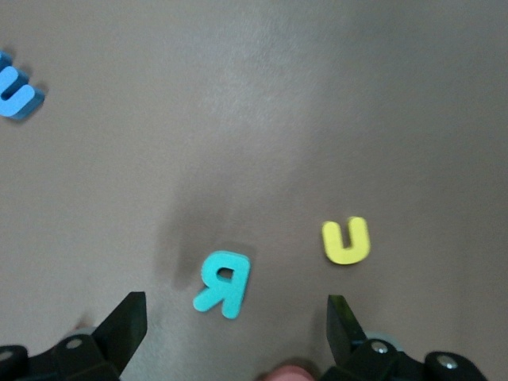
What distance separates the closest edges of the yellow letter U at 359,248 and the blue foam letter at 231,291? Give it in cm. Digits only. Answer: 4.0
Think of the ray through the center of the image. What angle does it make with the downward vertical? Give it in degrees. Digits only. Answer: 1
